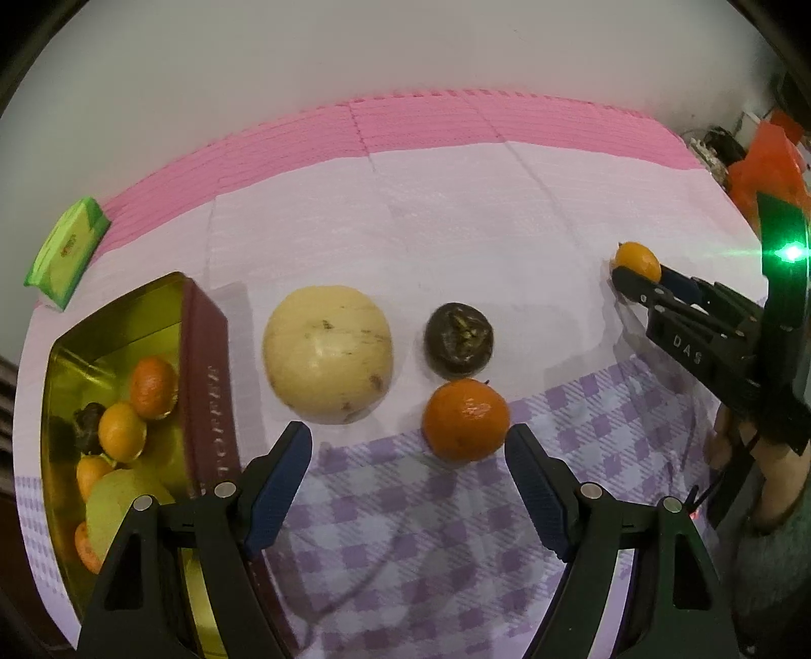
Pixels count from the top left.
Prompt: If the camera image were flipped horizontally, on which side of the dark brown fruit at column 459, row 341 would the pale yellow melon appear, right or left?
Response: right

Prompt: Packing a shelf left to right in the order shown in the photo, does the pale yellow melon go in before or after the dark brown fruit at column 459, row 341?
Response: before

